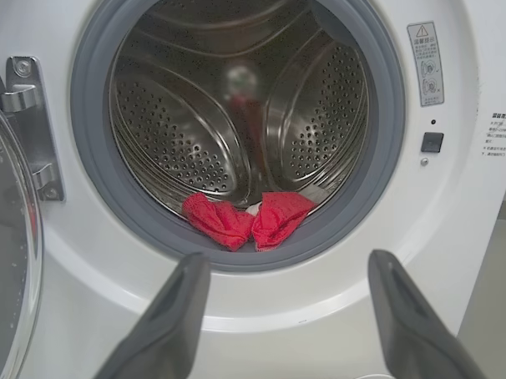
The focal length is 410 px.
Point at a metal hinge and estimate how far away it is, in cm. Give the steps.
Position in the image: (22, 97)
Opposite edges: (14, 57), (42, 199)
Apparent size = √((42 - 14)² + (199 - 57)²) = 145 px
Physical size ≈ 13.7 cm
Depth = focal length × physical size / apparent size = 410 × 13.7 / 145 = 38.7 cm
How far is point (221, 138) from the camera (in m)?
0.78
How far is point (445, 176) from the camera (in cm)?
46.4
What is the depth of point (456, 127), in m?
0.44
